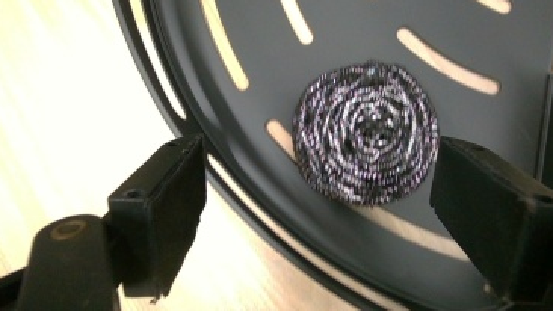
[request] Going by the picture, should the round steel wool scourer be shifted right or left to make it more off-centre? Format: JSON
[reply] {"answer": "right"}
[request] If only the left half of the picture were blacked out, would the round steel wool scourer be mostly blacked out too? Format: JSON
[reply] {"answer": "no"}
